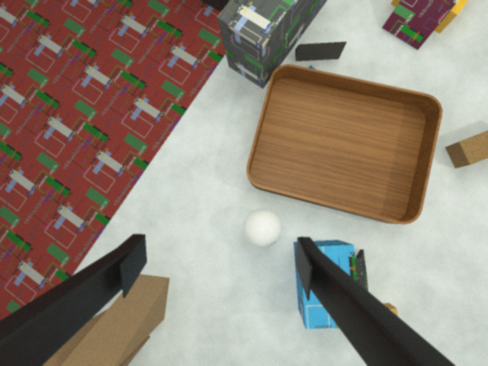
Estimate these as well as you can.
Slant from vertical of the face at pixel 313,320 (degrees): 90 deg
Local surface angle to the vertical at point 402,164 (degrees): 90 deg
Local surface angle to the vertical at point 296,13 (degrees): 0 deg
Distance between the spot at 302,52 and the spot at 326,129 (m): 0.153 m
